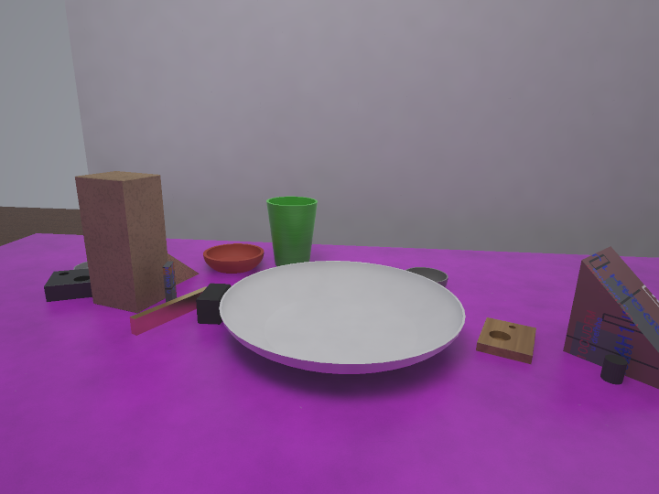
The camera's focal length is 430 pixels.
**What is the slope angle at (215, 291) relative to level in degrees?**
0

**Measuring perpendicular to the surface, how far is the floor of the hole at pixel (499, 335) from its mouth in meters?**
0.008

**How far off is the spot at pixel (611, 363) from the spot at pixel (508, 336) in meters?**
0.090

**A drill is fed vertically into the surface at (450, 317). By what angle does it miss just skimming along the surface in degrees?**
48

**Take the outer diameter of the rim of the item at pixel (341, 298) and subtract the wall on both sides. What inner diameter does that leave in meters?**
0.243

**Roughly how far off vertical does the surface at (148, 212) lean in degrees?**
0

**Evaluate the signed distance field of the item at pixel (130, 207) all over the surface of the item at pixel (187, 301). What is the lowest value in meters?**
0.035

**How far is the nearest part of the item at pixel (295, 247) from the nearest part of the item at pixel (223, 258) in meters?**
0.014

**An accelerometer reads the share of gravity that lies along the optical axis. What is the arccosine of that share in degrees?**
73

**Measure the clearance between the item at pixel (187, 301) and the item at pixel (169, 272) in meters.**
0.011

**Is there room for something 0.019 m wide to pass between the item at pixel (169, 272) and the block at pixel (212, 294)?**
Yes

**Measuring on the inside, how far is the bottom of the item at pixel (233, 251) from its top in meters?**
0.017

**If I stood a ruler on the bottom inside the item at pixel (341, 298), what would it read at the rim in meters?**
0.032

